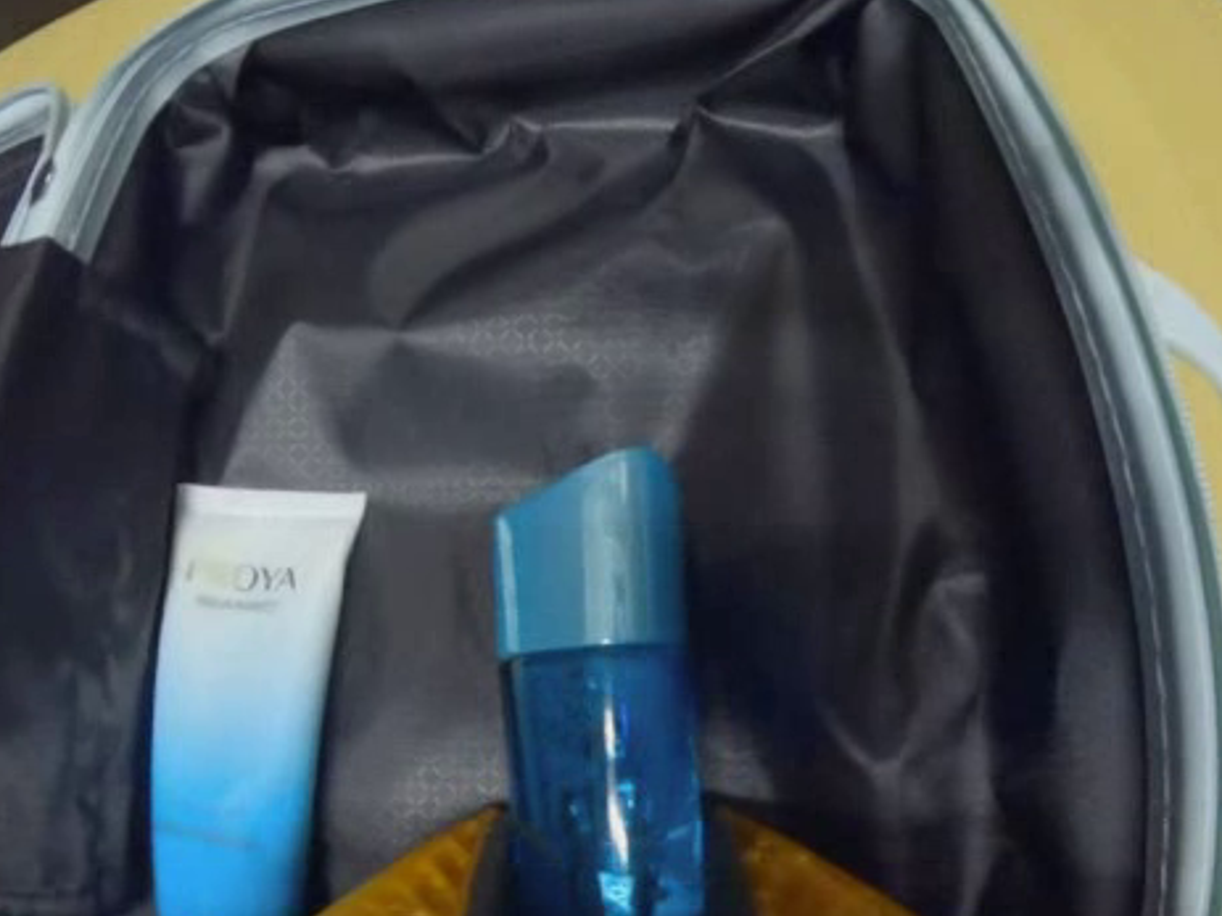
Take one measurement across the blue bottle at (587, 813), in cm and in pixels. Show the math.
Physical size ≈ 3.0 cm
Edge pixels: (513, 818), (700, 806)
Size in the image = √((700 − 513)² + (818 − 806)²) = 187 px
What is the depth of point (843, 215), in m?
0.204
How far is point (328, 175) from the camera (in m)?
0.225
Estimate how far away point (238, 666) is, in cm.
18.7
